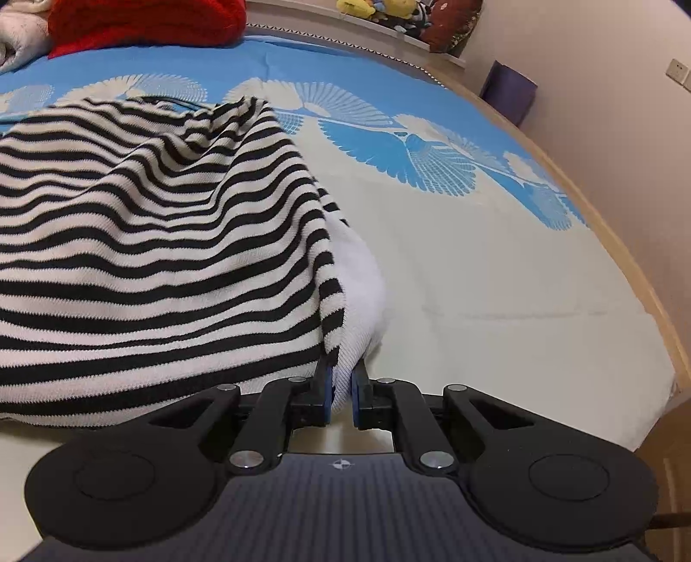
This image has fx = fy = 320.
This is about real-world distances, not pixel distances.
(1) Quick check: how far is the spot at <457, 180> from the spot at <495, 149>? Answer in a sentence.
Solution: The segment joining the spot at <457, 180> and the spot at <495, 149> has a length of 13.2 inches.
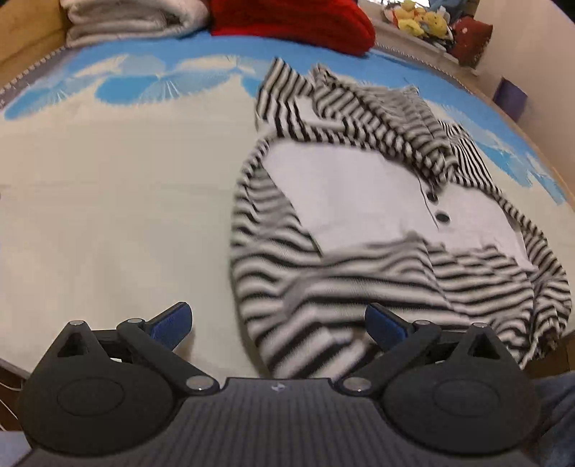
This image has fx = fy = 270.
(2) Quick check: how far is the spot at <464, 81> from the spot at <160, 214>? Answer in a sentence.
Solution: The segment joining the spot at <464, 81> and the spot at <160, 214> has a length of 72.4 inches.
